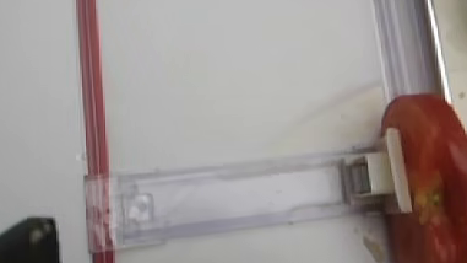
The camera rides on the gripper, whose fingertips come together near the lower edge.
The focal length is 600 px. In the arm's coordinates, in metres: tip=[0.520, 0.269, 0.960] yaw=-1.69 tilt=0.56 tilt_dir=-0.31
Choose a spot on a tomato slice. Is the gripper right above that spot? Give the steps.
Tomato slice: pixel (432, 239)
Where the gripper would land: (218, 236)
Error right in the picture ≈ 0.090 m
Error up in the picture ≈ -0.001 m
Picture right, in the arm's axes = (cos(yaw), sin(yaw)) = (cos(-1.69), sin(-1.69)) = (-0.119, -0.993)
Picture up, in the arm's axes = (-sin(yaw), cos(yaw)) = (0.993, -0.119)
Move = error right · picture right + error up · picture up = 0.090 · (-0.119, -0.993) + (-0.001) · (0.993, -0.119) = (-0.012, -0.089) m
Target = tip + move = (0.520, 0.269) + (-0.012, -0.089) = (0.508, 0.180) m
Length of the move = √((-0.012)² + (-0.089)²) = 0.090 m
Lined up (within 0.02 m)? 0.090 ≥ 0.02, so no
